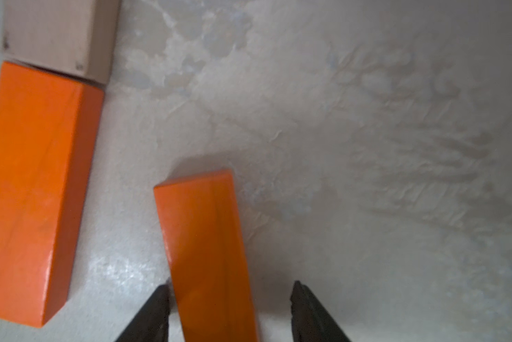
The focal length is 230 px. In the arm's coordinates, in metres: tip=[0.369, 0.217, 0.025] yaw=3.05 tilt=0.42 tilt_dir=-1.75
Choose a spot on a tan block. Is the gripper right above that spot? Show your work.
Tan block: pixel (62, 3)
Spot straight below the gripper: (233, 305)
Gap right in the image ≈ -0.058 m
Gap up in the image ≈ 0.103 m
Image right, in the arm's axes = (cos(yaw), sin(yaw)) = (cos(3.05), sin(3.05)) = (-0.996, 0.091)
Image up, in the arm's axes = (-sin(yaw), cos(yaw)) = (-0.091, -0.996)
Move = gap right · image right + gap up · image up = -0.058 · (-0.996, 0.091) + 0.103 · (-0.091, -0.996) = (0.048, -0.108) m
Goal = tip + move = (0.369, 0.217) + (0.048, -0.108) = (0.417, 0.109) m
Length of the move = √(0.048² + (-0.108)²) = 0.118 m
Lined up (within 0.02 m)? 0.118 ≥ 0.02, so no
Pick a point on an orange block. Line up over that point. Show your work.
Orange block: pixel (48, 107)
Spot straight below the gripper: (233, 305)
Gap right in the image ≈ -0.065 m
Gap up in the image ≈ 0.072 m
Image right, in the arm's axes = (cos(yaw), sin(yaw)) = (cos(3.05), sin(3.05)) = (-0.996, 0.091)
Image up, in the arm's axes = (-sin(yaw), cos(yaw)) = (-0.091, -0.996)
Move = gap right · image right + gap up · image up = -0.065 · (-0.996, 0.091) + 0.072 · (-0.091, -0.996) = (0.058, -0.078) m
Goal = tip + move = (0.369, 0.217) + (0.058, -0.078) = (0.427, 0.139) m
Length of the move = √(0.058² + (-0.078)²) = 0.097 m
Lined up already (within 0.02 m)? 0.097 ≥ 0.02, so no
